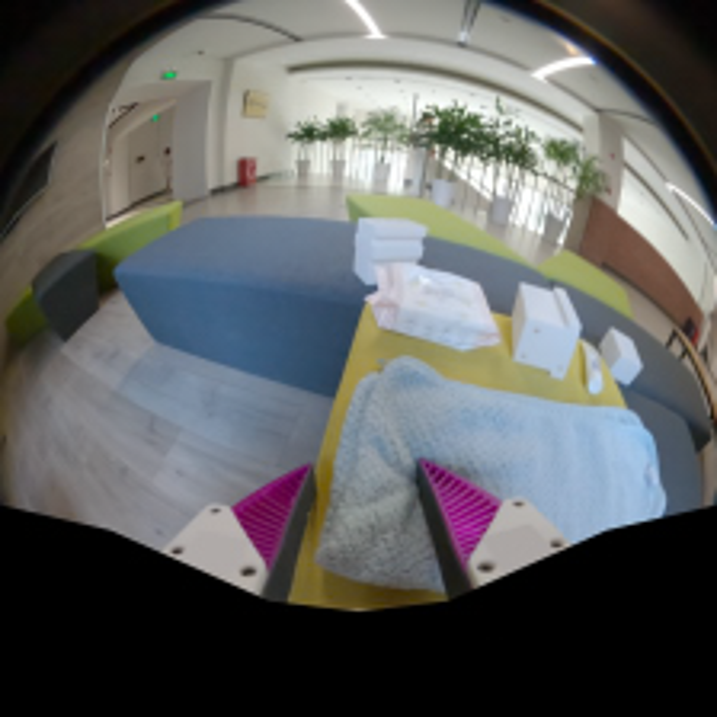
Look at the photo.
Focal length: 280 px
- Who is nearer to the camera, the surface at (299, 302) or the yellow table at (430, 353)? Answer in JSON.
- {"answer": "yellow table at (430, 353)"}
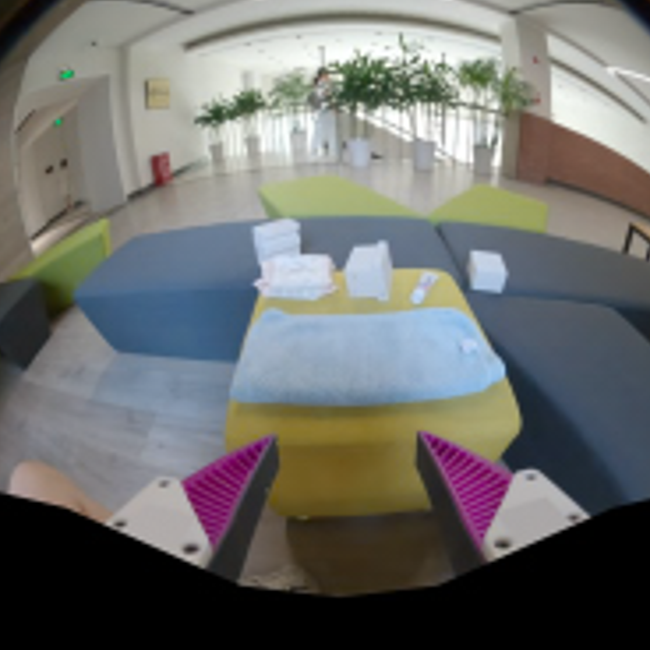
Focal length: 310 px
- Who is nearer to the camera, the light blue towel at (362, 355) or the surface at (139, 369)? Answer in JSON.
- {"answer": "light blue towel at (362, 355)"}
